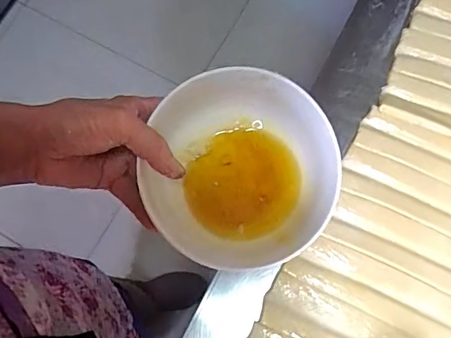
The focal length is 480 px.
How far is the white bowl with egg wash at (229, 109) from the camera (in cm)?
38.3
